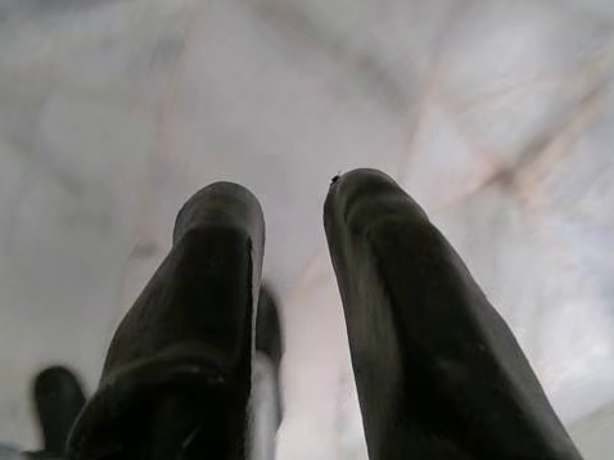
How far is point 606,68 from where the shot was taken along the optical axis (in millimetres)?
646

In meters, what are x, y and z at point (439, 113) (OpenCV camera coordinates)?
(0.161, -0.141, 0.643)

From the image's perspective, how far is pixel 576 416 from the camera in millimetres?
644

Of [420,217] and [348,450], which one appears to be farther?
[348,450]

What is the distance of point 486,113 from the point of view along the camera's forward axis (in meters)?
0.64

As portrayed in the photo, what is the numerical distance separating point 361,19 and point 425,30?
7.9cm

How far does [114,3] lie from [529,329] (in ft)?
2.14

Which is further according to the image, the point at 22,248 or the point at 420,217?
the point at 22,248

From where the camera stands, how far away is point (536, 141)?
64.3cm

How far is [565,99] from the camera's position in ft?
2.11

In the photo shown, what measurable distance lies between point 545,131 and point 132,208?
20.15 inches

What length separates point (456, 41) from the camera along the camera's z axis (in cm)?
64.5

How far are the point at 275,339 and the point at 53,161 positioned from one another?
354 mm

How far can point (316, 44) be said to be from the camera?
644mm

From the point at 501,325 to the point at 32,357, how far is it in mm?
669

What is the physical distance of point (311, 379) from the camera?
627mm

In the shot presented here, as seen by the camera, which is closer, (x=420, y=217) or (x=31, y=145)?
(x=420, y=217)

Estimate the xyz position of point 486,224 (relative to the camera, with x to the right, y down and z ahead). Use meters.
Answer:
(0.218, -0.006, 0.642)

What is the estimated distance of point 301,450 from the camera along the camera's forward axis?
0.63 m

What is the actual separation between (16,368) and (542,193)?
686 mm

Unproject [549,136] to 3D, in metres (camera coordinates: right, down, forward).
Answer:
(0.293, -0.112, 0.643)
